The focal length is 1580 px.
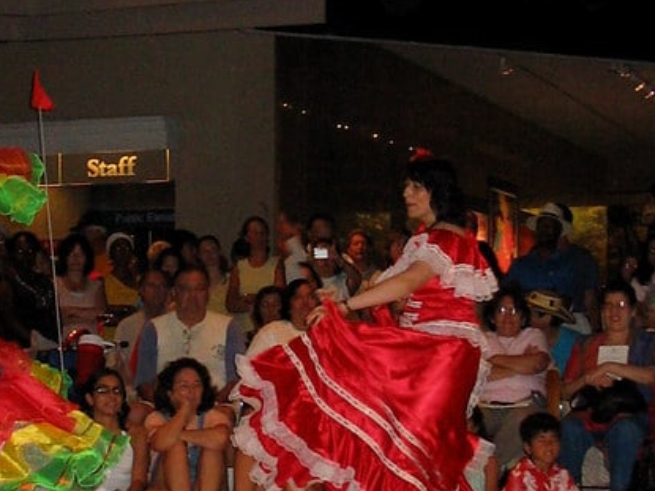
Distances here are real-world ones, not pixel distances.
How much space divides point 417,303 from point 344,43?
6.64 meters

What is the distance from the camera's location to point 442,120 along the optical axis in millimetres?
14842

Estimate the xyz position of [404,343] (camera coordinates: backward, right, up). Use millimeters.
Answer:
(-6188, 302, -382)

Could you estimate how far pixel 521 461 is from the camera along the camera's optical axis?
764cm

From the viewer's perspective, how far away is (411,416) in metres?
6.15

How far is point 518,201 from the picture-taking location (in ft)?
57.0

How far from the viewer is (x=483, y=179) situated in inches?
639

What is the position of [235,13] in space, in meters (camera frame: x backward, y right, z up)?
(-12.10, -0.70, 1.76)

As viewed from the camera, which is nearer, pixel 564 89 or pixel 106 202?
pixel 106 202

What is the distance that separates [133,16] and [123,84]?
644 mm

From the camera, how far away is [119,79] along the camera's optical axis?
42.0 feet

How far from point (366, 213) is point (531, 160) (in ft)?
16.3

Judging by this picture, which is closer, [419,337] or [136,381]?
[419,337]

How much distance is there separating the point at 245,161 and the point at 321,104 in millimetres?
801

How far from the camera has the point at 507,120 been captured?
1682 centimetres

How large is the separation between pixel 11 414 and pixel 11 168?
31.3 inches

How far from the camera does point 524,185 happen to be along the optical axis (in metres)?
17.6

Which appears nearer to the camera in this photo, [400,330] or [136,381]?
[400,330]

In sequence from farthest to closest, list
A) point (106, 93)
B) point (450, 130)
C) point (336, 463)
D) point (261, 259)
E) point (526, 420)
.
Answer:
1. point (450, 130)
2. point (106, 93)
3. point (261, 259)
4. point (526, 420)
5. point (336, 463)

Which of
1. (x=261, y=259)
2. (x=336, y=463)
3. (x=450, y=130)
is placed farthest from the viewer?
(x=450, y=130)

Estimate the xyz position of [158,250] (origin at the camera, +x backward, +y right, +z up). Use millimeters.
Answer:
(-10275, -1099, -30)

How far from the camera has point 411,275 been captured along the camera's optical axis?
20.1ft

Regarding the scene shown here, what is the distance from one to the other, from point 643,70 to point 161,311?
19.8 ft
